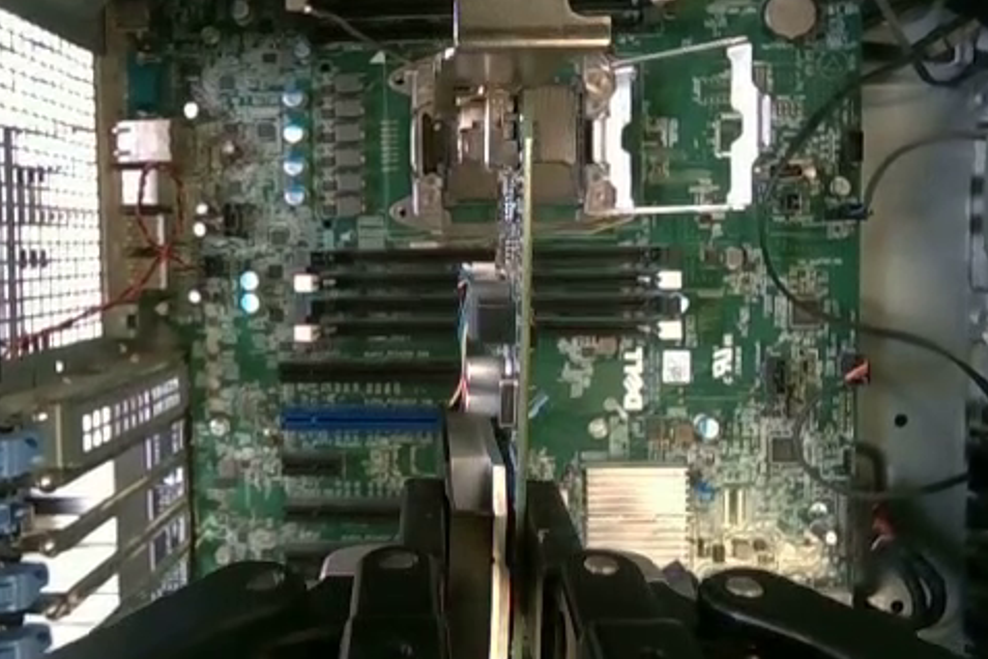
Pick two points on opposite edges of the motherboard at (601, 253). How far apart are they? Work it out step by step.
Real size ≈ 28.6 cm
Opposite edges: (175, 253), (856, 253)
Size in pixels = 856 − 175 = 681 px
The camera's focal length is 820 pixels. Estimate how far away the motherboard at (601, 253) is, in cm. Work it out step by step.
Distance from the camera = focal length × real size ÷ size in pixels = 820 × 28.6 ÷ 681 = 34.4 cm
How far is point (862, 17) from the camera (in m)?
0.328
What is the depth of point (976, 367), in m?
0.343
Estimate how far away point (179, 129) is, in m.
0.334
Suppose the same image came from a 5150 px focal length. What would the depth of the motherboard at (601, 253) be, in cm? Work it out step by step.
Distance from the camera = focal length × real size ÷ size in pixels = 5150 × 28.6 ÷ 681 = 216.3 cm
